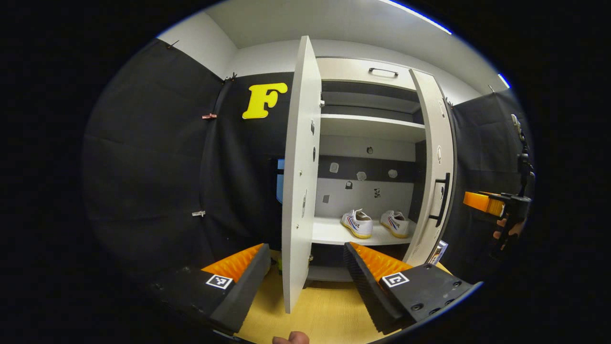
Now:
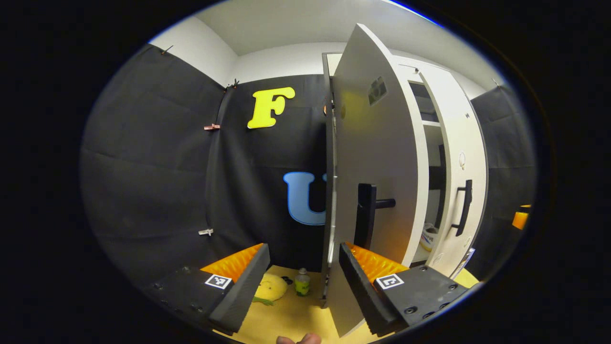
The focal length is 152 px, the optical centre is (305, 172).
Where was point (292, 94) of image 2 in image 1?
[285, 90]
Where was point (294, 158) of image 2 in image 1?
[283, 147]
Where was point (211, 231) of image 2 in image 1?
[203, 212]
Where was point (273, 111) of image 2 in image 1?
[266, 103]
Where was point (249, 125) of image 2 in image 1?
[244, 116]
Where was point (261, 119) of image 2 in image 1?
[255, 111]
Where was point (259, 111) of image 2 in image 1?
[253, 103]
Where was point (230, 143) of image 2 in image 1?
[225, 131]
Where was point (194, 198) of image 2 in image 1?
[190, 181]
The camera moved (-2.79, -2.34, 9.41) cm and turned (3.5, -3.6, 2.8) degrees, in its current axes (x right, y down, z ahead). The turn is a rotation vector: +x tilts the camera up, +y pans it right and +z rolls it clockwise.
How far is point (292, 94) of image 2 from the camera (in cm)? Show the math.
Same point in image 1: (285, 90)
Lens distortion: too large to triangulate
Depth ~ 85.4 cm
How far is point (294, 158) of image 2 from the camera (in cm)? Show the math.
Same point in image 1: (283, 147)
Lens distortion: small
Corrected for the turn = (283, 147) rotated by (-3.5, 3.6, -2.8) degrees = (292, 157)
Disparity in x = 292 - 294 = -2 px, too small to triangulate
Depth ~ 82.0 cm
